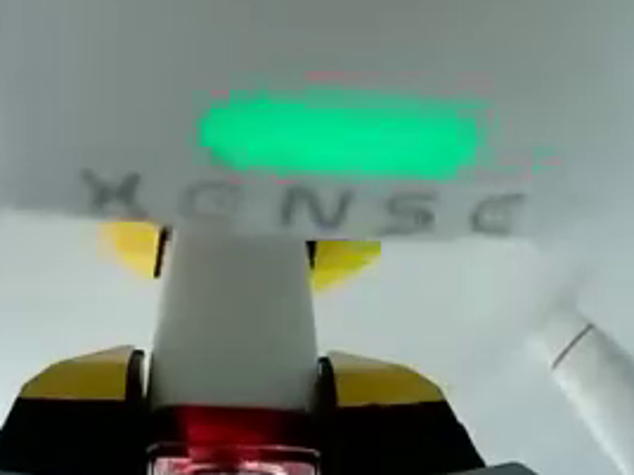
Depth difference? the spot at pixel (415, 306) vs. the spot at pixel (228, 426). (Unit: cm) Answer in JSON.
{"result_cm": 17.8}
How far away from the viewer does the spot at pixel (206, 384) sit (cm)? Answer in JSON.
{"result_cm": 10.1}
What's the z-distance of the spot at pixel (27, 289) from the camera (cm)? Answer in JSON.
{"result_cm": 21.2}
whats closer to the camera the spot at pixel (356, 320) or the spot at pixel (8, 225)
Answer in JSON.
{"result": "spot at pixel (8, 225)"}
